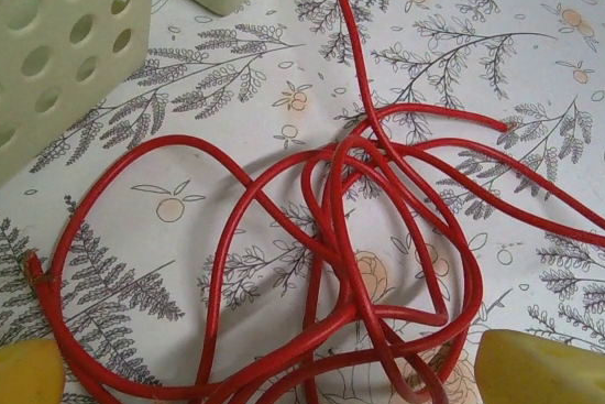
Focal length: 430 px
Query: How far across, left or right, is the pale yellow perforated plastic basket located at <64, 36> from the jaws? Tell me briefly.
Result: Just about 4.9 centimetres left.
Query: how far forward along the tool axis is the pale yellow perforated plastic basket located at <64, 36> relative to the finger tips
Tell me briefly.
Result: 3.9 centimetres or so.
Query: Is the red coil located at <208, 403> rightward of where the gripper currently is?
Result: No.
Query: What is the distance between the camera and the red coil located at <208, 403>? Tell me briefly.
Result: Roughly 10.2 centimetres from the viewpoint.
